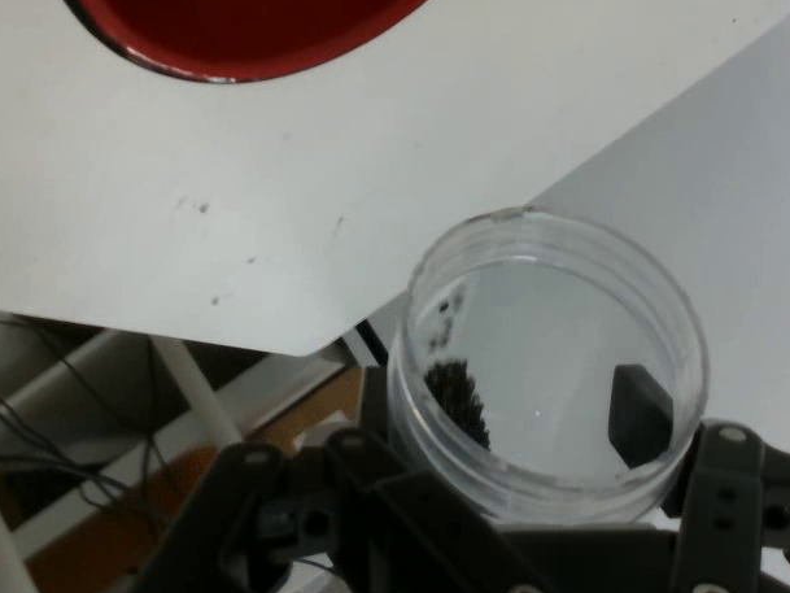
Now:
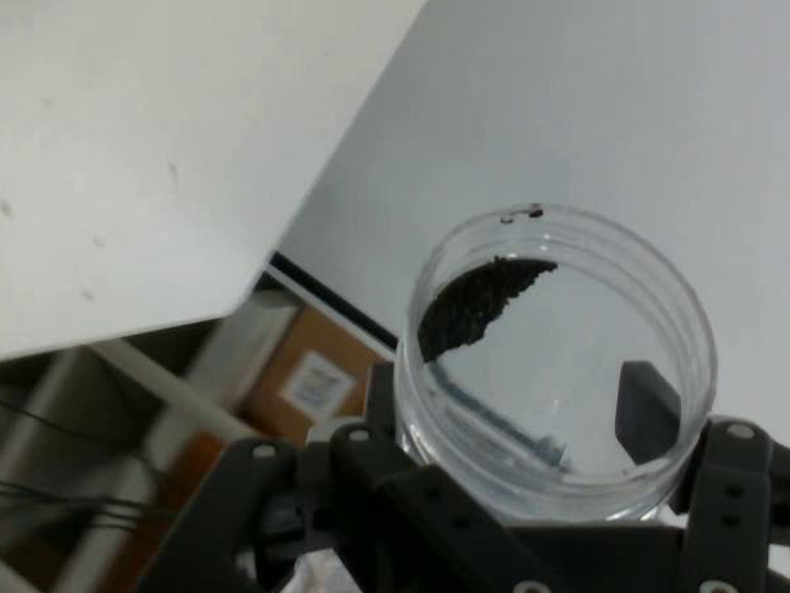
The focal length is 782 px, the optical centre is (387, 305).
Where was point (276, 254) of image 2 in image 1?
[364, 321]
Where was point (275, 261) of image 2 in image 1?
[360, 326]
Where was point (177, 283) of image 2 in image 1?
[284, 316]
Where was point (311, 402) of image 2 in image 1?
hidden
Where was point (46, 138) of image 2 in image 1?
[268, 164]
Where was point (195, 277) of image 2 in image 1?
[300, 316]
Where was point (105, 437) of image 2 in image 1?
[117, 410]
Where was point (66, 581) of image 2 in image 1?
[25, 532]
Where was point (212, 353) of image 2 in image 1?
[254, 377]
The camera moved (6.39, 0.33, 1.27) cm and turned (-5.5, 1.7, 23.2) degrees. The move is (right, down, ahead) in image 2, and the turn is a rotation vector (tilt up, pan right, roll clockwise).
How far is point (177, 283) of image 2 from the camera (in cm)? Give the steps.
Match in image 1: (284, 316)
Lens distortion: small
Corrected for the turn = (284, 316) rotated by (5.5, -1.7, -23.2) degrees = (259, 287)
Shift in x = 259 − 177 = 82 px
Pixels from centre = 259 − 387 = -128 px
Depth = (focal length × move right − pixels from centre × move ahead) ÷ shift = (782 × 6.39 − (-128) × 1.27) ÷ 82 = (4996.98 − (-162.56)) ÷ 82 = 5159.54 ÷ 82 = 62.9 cm
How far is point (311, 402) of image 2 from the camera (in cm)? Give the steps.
Match in image 1: hidden, so can't triangulate
Depth ≈ 131.9 cm
